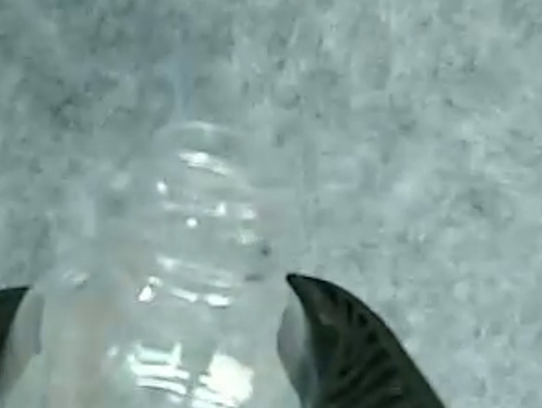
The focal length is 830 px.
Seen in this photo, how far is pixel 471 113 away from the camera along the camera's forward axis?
0.526 feet

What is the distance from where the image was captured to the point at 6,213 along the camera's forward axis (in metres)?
0.15

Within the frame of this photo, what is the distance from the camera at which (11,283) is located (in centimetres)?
15.1

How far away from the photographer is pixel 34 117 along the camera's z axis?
143 mm

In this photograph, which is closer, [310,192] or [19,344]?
[19,344]

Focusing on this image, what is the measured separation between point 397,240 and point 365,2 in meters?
0.05

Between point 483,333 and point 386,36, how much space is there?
0.212 ft

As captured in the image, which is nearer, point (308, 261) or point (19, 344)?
point (19, 344)

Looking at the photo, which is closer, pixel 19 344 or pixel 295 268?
pixel 19 344

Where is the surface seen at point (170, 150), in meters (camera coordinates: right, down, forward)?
(-0.018, -0.010, 0.150)

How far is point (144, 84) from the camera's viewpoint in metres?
0.15

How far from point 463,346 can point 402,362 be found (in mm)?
75

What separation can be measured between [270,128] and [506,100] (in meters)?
0.04

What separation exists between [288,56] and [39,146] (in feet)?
0.16

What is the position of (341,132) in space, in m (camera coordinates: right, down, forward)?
(0.013, -0.013, 0.156)

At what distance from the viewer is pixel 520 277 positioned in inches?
6.82

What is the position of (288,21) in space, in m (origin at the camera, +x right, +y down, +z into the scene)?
(0.003, -0.033, 0.148)

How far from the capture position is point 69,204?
0.15 m

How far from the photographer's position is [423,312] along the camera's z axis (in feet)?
0.56

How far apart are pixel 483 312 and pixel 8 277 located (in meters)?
0.09

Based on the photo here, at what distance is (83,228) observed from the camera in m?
0.15
